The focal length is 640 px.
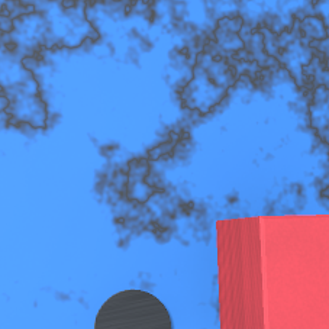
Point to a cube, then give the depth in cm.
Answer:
[297,277], 15.9 cm

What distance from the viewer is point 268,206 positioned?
0.194 m

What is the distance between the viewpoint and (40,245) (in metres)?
0.173

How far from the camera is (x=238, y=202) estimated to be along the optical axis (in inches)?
7.53

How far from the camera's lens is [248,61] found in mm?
198

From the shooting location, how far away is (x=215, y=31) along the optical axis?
0.642ft

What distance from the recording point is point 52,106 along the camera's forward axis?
0.588 ft
